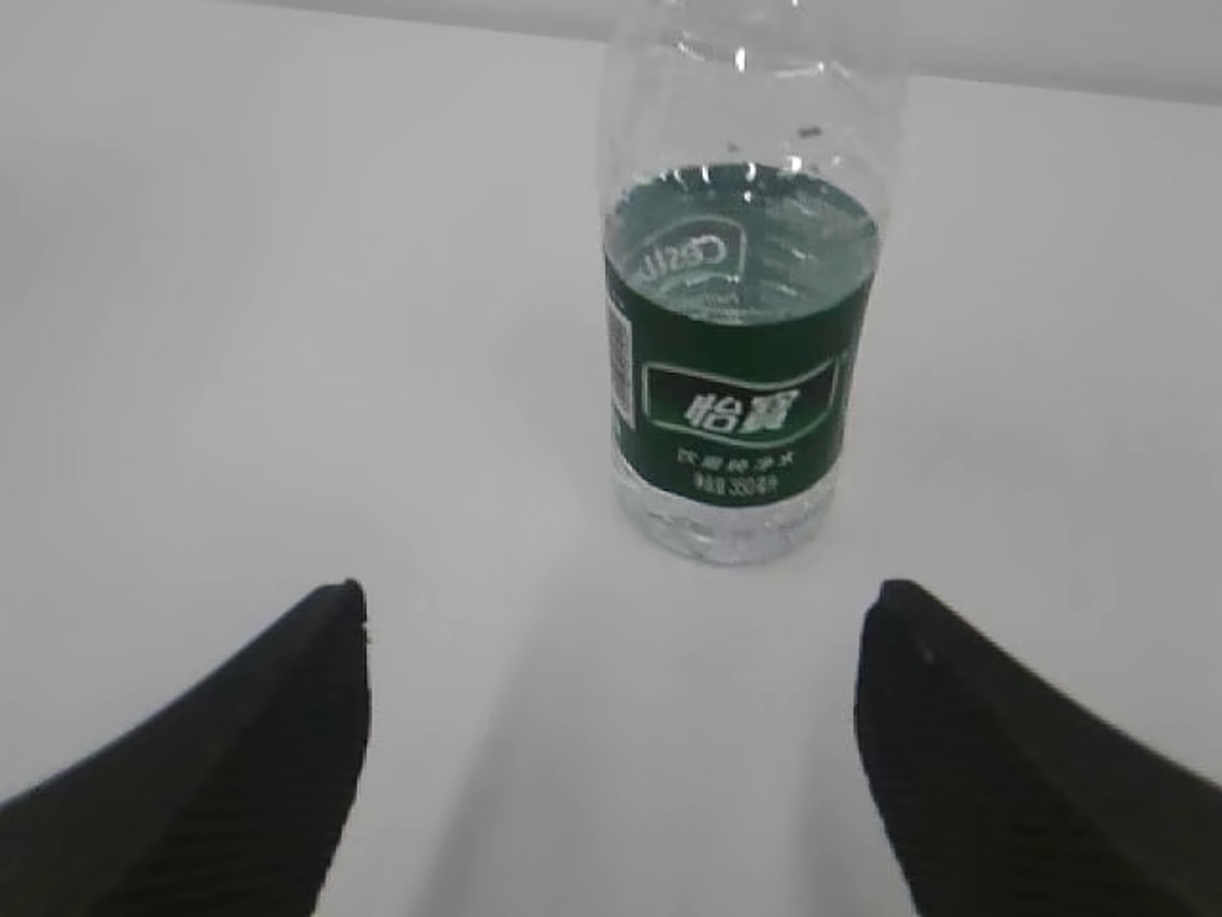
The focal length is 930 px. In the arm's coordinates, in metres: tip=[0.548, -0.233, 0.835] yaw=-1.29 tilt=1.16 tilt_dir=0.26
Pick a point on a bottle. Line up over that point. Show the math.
Bottle: at (739, 400)
Spot straight below the gripper: (587, 848)
Offset right in the picture ≈ 0.030 m
Offset up in the picture ≈ 0.069 m
Picture right, in the arm's axes = (cos(yaw), sin(yaw)) = (cos(-1.29), sin(-1.29)) = (0.277, -0.961)
Picture up, in the arm's axes = (-sin(yaw), cos(yaw)) = (0.961, 0.277)
Move = offset right × picture right + offset up × picture up = 0.030 × (0.277, -0.961) + 0.069 × (0.961, 0.277) = (0.075, -0.010) m
New position = tip + move = (0.548, -0.233) + (0.075, -0.010) = (0.623, -0.243) m
Length of the move = √(0.075² + (-0.010)²) = 0.076 m
Lined up before the move (within 0.02 m)? 0.076 ≥ 0.02, so no
